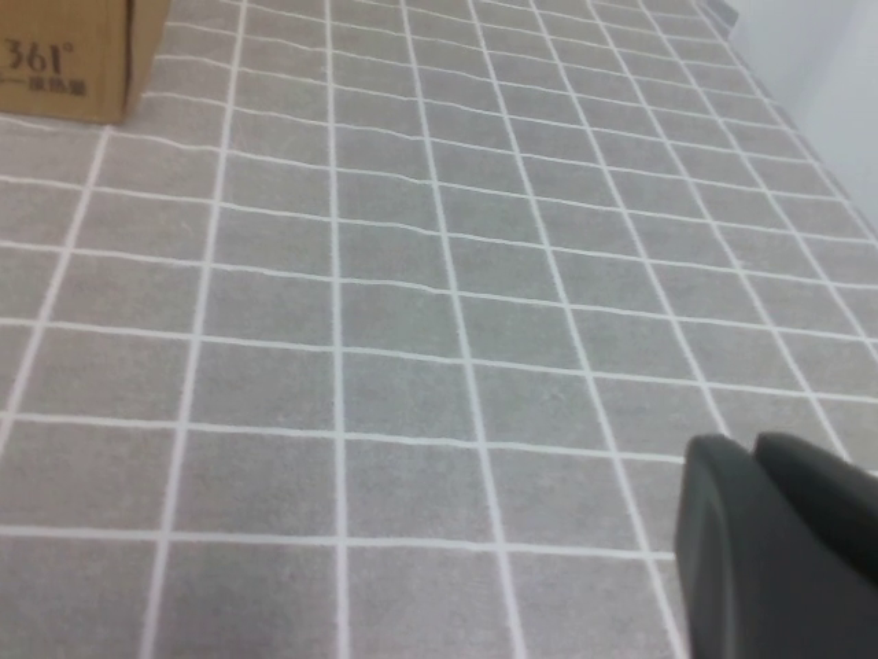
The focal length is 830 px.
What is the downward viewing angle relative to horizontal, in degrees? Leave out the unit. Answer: 40
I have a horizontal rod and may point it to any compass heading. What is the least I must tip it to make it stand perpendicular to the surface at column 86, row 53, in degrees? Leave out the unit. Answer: 5
